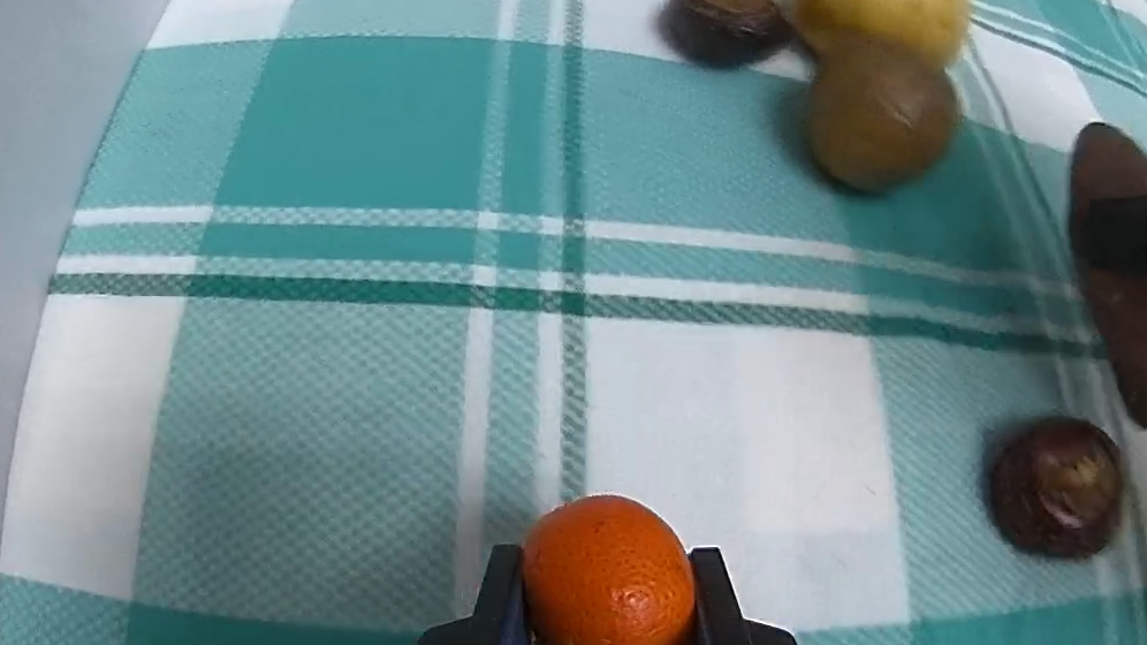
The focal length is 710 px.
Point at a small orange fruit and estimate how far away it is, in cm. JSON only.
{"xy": [607, 577], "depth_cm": 9.6}
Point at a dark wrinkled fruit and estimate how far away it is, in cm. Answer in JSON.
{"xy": [1055, 478], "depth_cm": 15.0}
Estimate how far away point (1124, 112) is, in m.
0.269
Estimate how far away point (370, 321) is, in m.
0.162
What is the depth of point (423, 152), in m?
0.185
